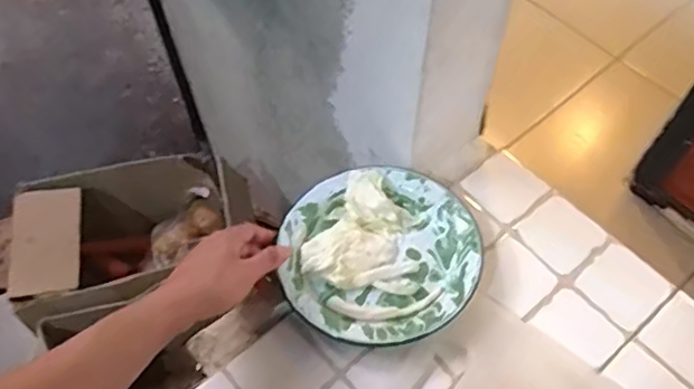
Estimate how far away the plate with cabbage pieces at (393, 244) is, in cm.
67.0
